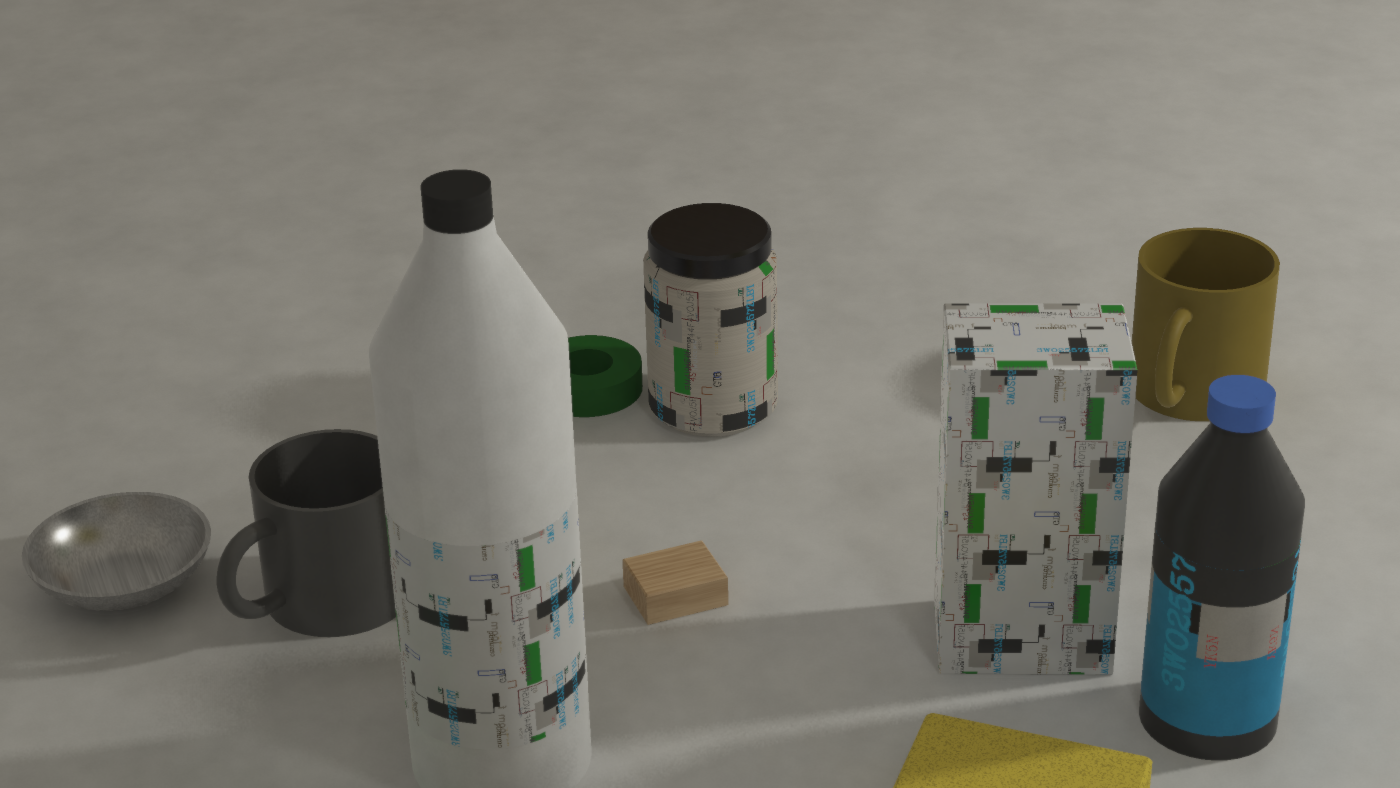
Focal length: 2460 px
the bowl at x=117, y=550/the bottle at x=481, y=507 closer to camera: the bottle
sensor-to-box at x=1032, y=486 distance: 1.20 metres
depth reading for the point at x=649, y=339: 1.45 metres
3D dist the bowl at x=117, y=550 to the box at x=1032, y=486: 0.51 metres
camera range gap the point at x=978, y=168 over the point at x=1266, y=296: 0.33 metres
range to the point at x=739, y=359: 1.43 metres
